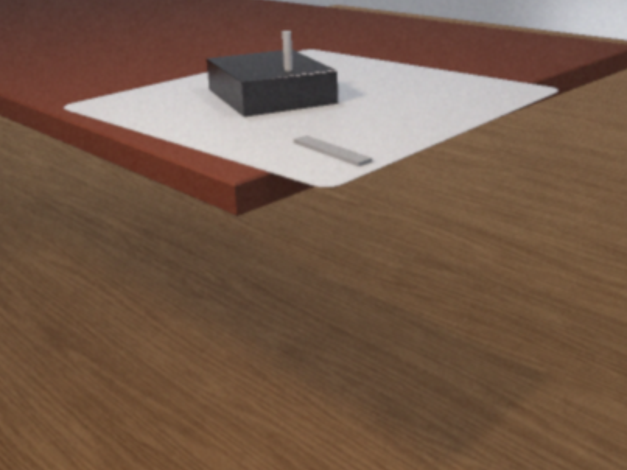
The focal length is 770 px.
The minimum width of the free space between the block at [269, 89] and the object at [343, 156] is 0.10m.
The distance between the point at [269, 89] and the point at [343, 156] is 0.17m.
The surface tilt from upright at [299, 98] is 0°.
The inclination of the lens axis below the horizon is 25°.
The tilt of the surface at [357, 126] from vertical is 90°.
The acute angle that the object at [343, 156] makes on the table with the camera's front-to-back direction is 37°.
